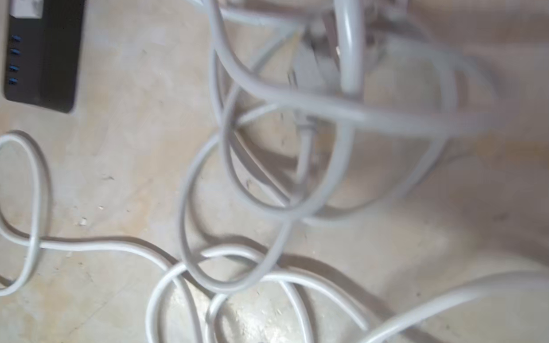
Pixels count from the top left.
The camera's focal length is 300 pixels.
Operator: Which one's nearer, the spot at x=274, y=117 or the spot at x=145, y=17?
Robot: spot at x=274, y=117
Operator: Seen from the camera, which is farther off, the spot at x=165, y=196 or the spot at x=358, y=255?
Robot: spot at x=165, y=196
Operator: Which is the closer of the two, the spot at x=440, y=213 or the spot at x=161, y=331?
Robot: spot at x=440, y=213
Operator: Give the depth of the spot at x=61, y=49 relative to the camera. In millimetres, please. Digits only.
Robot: 230
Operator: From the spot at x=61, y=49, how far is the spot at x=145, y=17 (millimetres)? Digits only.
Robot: 73
